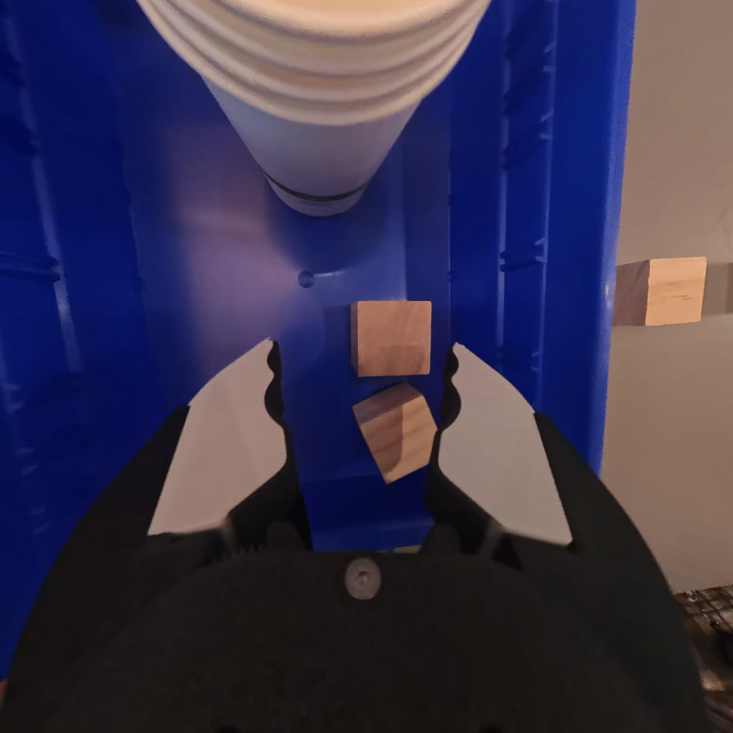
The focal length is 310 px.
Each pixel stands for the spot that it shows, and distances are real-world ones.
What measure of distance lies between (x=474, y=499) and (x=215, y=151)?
0.209 m

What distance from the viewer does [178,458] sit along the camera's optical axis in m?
0.072

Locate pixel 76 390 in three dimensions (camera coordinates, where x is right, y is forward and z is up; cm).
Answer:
(-12.3, 13.1, -1.0)

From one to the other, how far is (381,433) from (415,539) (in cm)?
6.1

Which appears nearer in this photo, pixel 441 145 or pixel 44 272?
pixel 44 272

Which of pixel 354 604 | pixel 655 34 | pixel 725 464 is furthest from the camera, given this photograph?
pixel 725 464

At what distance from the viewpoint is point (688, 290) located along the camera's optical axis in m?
0.184

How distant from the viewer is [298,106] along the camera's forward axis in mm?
72

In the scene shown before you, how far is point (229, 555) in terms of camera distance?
6.4 centimetres

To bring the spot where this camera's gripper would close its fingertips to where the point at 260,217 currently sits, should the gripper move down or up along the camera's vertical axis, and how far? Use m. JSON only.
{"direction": "up", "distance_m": 0.076}

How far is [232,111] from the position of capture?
0.087 metres

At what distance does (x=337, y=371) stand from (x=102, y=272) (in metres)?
0.128

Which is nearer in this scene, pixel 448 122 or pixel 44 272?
pixel 44 272

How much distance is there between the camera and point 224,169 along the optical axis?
0.171 meters

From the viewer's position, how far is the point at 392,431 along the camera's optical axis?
0.546 ft

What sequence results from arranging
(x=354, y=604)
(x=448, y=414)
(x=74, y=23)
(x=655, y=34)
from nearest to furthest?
(x=354, y=604) → (x=448, y=414) → (x=74, y=23) → (x=655, y=34)

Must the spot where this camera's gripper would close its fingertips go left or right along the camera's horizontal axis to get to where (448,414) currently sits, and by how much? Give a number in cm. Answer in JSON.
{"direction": "right", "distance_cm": 2.8}

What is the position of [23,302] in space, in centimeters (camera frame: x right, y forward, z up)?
(-12.4, 11.1, 2.3)

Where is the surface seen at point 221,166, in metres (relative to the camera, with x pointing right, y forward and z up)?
(-0.081, 0.171, 0.111)

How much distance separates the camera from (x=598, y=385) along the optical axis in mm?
111

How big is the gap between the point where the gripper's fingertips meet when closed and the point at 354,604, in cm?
10.7

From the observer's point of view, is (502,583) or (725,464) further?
(725,464)

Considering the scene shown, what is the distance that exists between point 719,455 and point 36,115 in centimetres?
47.3

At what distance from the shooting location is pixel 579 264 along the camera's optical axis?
113 mm

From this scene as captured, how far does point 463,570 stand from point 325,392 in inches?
6.07

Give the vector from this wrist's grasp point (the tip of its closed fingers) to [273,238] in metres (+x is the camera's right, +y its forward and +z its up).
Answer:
(-0.054, 0.037, 0.065)

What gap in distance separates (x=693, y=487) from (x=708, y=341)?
0.122 metres
